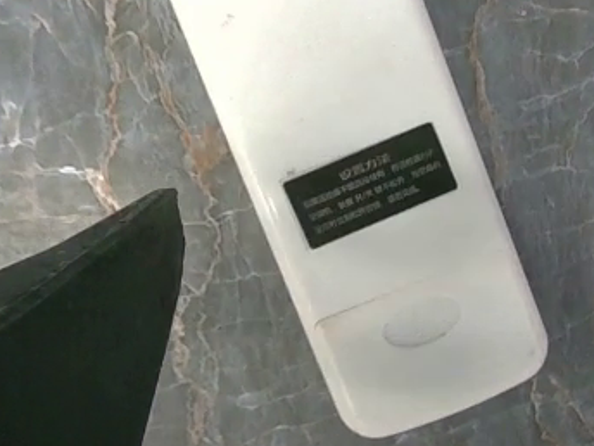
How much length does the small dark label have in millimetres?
36 millimetres
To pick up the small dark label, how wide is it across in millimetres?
16 millimetres
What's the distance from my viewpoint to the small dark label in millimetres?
172 millimetres
